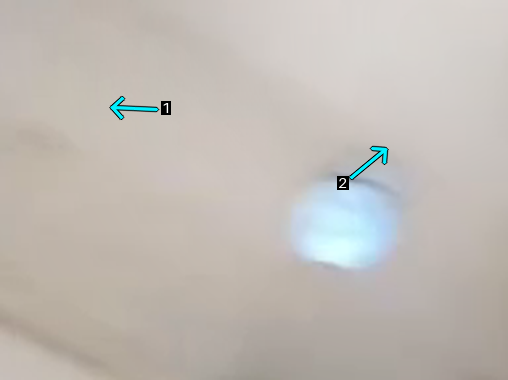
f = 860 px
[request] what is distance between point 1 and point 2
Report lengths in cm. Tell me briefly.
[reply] The distance of point 1 from point 2 is about 7.4 cm.
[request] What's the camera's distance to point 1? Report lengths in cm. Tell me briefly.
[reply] The camera is separated from point 1 by 24.6 cm.
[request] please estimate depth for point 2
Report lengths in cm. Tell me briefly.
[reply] The estimated depth of point 2 from the camera is 22.9 cm.
